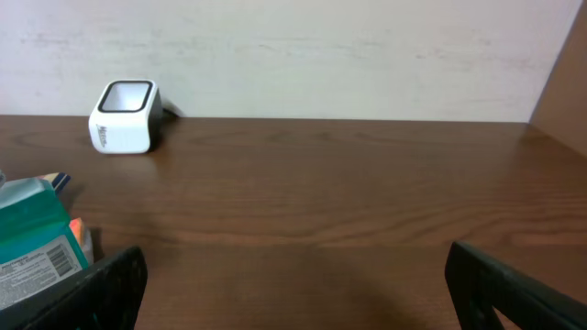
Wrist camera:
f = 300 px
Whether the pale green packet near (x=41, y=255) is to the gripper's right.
No
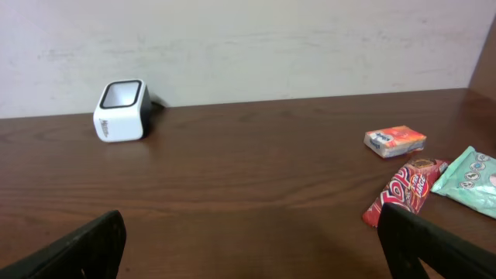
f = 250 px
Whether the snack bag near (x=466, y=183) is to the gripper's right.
Yes
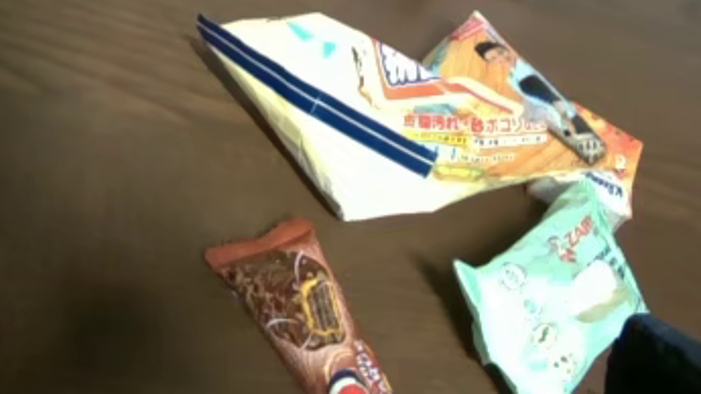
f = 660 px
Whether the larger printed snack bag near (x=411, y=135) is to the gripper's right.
Yes
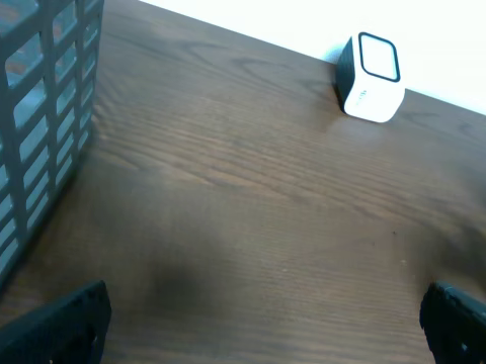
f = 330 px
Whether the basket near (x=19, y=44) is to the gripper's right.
No
